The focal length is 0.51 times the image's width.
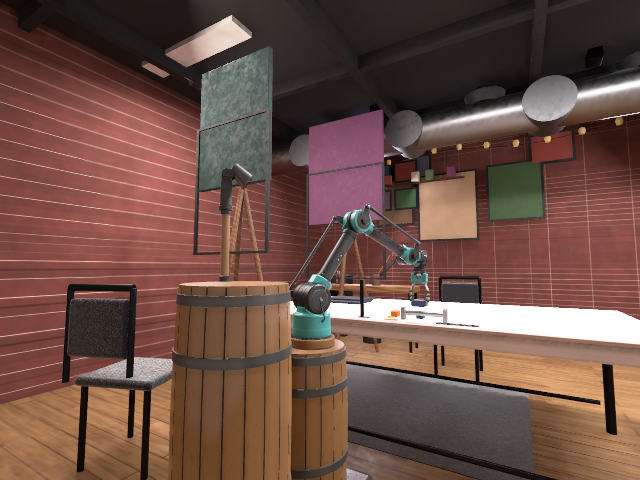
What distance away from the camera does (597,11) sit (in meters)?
2.839

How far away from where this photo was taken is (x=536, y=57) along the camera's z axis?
125.53 inches

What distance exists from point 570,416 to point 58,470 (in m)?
3.259

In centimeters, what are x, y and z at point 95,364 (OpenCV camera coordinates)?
(-215.8, 119.7, 324.2)

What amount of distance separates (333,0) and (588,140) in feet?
14.263

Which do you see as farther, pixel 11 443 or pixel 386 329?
pixel 11 443

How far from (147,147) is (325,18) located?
2.346 meters

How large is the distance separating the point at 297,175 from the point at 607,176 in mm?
4755

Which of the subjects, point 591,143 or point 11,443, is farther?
point 591,143

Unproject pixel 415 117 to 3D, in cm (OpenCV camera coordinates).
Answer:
(116.3, -149.2, 410.9)

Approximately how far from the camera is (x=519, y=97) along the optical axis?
3590mm

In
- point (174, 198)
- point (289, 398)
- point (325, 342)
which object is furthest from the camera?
point (174, 198)

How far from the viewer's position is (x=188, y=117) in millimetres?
4286

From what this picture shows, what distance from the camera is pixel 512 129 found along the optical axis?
12.138 feet

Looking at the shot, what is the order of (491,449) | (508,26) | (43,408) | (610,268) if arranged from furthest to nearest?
(610,268)
(508,26)
(43,408)
(491,449)

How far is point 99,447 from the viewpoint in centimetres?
201.4

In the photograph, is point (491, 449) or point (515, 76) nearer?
point (491, 449)

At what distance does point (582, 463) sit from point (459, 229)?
4.075 meters

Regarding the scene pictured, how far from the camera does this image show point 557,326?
1681 mm

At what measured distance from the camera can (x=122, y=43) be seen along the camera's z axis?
299.2 centimetres

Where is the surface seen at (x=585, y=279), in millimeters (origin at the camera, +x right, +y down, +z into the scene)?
(3749, 558, 4764)

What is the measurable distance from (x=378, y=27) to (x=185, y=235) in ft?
10.138

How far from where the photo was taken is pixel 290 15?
113.63 inches
